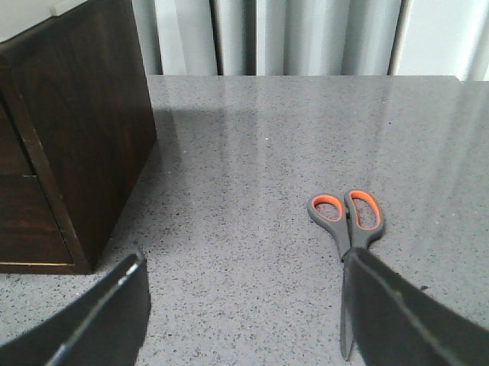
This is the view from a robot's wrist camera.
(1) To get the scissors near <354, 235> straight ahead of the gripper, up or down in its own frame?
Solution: down
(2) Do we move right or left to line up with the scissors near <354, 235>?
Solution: right
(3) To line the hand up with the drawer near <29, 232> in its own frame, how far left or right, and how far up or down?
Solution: left 179 millimetres; down 83 millimetres
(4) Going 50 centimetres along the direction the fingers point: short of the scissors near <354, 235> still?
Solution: no
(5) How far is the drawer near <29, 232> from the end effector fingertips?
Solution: 267 millimetres
